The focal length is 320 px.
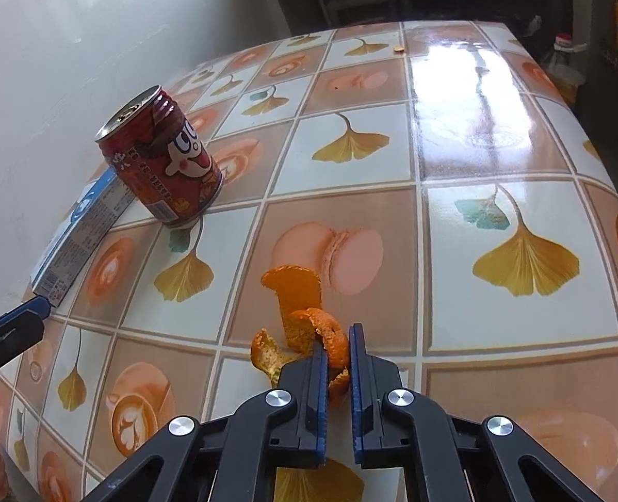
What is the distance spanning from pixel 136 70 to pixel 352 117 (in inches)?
20.67

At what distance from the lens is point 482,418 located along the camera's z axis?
92mm

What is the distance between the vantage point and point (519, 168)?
14.9 cm

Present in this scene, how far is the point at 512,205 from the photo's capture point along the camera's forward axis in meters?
0.138

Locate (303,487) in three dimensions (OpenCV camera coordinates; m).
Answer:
(-0.005, 0.092, 0.100)

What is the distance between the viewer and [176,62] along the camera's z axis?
58.0cm

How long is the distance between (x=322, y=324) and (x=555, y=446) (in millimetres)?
103

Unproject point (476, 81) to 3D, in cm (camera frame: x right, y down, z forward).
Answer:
(13.6, -14.5, 21.2)

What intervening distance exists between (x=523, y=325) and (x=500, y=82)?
0.211 metres

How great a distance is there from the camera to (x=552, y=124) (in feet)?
0.524

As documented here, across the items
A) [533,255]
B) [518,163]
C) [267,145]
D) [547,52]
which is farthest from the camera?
[547,52]

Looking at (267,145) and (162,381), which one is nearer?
(162,381)

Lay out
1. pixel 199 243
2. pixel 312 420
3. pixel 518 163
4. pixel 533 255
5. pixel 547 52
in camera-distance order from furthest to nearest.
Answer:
1. pixel 547 52
2. pixel 199 243
3. pixel 518 163
4. pixel 533 255
5. pixel 312 420

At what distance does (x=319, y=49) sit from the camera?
359mm

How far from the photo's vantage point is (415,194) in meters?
0.164

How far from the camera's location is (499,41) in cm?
24.9

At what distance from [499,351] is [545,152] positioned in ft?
0.428

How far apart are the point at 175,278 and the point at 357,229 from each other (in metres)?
0.120

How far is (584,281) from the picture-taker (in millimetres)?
102

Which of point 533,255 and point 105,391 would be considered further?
point 105,391

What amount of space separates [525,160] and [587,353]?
117 millimetres

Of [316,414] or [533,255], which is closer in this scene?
[316,414]

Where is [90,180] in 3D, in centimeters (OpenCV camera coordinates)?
(-33.5, -10.6, 39.0)
